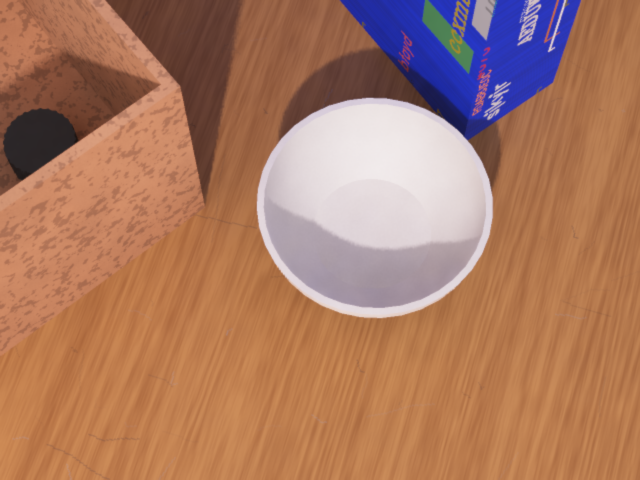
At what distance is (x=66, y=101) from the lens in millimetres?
643

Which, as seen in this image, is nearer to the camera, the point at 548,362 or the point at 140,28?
the point at 548,362

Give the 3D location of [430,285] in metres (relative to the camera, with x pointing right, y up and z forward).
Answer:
(0.050, -0.021, 0.595)

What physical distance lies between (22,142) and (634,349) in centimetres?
29.8

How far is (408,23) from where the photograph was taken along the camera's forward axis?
60.7 cm

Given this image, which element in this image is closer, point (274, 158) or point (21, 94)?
point (274, 158)

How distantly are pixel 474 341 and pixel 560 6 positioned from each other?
154 millimetres

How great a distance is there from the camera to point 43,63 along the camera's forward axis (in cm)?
65.1

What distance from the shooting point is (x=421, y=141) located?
613mm

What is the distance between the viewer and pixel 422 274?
60.5 centimetres

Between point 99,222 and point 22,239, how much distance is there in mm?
44

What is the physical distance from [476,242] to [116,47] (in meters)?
0.178

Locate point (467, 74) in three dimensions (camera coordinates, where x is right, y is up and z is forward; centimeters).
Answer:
(6.5, 7.3, 58.3)

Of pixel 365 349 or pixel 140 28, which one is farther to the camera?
pixel 140 28

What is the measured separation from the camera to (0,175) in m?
0.628

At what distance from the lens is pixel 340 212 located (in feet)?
2.035

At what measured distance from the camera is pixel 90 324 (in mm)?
604
